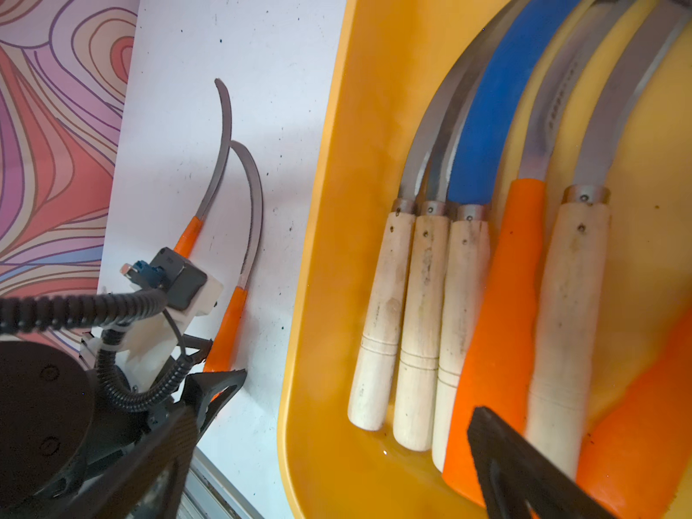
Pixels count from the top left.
Which way the shallow yellow plastic tray at pixel <658, 200> moves to reach the blue blade at pixel <523, 46>, left or right in the image: left.
Toward the shallow yellow plastic tray at pixel <658, 200>, the blue blade at pixel <523, 46> must move in the image in this vertical direction: down.
